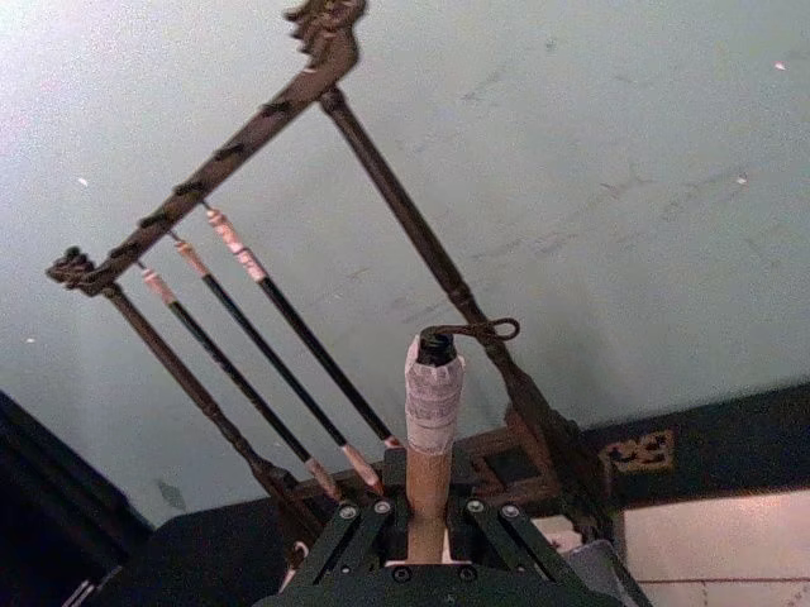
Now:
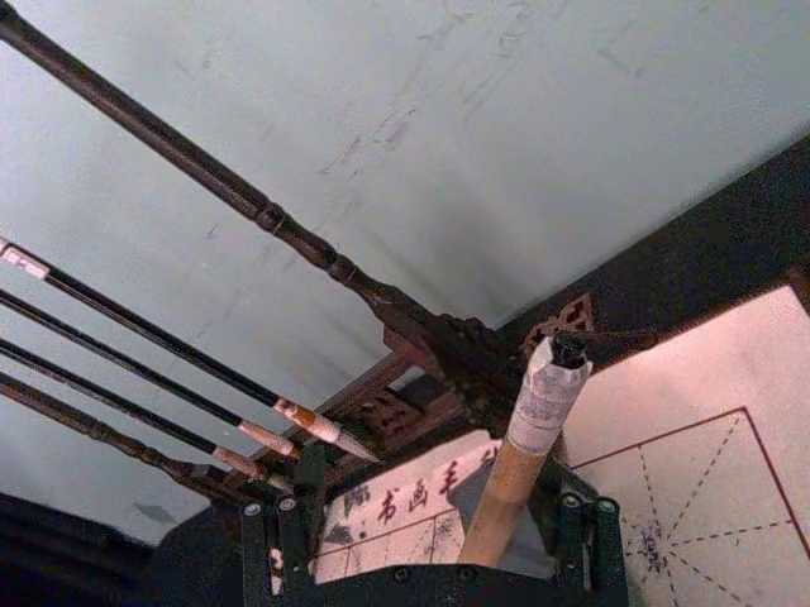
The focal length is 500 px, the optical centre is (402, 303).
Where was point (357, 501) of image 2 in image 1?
hidden
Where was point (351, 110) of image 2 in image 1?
[521, 219]
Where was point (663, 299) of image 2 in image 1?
[747, 458]
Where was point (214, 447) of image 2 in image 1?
[308, 456]
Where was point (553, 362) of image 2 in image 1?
moved
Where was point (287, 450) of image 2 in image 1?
[373, 481]
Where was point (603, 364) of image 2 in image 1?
[677, 498]
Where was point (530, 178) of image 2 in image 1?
[651, 318]
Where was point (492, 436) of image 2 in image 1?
[574, 528]
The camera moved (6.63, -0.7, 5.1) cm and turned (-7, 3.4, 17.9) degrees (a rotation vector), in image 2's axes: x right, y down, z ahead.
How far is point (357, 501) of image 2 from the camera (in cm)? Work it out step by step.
In image 1: hidden, so can't triangulate
Estimated depth ~ 42.1 cm
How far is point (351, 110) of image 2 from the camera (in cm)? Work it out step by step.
In image 1: (521, 219)
Lens distortion: small
With the camera's turn undone = (521, 219) rotated by (7, -3.4, -17.9) degrees = (452, 128)
Parallax in x = 452 - 351 = 101 px
Pixels from centre = 452 - 402 = 50 px
Depth = (focal length * move right - pixels from centre * move ahead) / parallax = (500 * 6.63 - 50 * 5.1) / 101 = (3315 - 255) / 101 = 3060 / 101 = 30.3 cm
